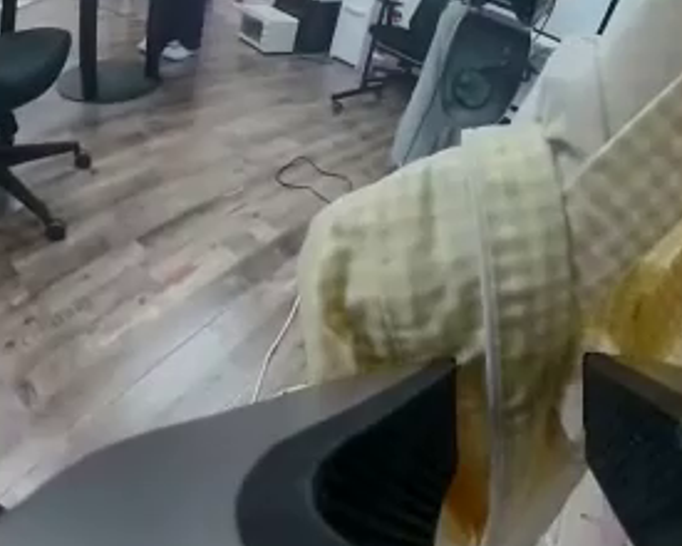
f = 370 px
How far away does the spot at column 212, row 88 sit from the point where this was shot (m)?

Maybe 2.091 m.

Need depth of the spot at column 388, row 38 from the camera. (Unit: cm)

Approximately 215.2 cm.

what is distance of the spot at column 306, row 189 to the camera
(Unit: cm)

It's about 155.2 cm away.

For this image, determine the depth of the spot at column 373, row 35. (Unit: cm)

It's 211.2 cm away.

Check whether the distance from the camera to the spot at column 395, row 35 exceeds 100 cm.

Yes

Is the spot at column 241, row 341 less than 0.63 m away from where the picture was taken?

No

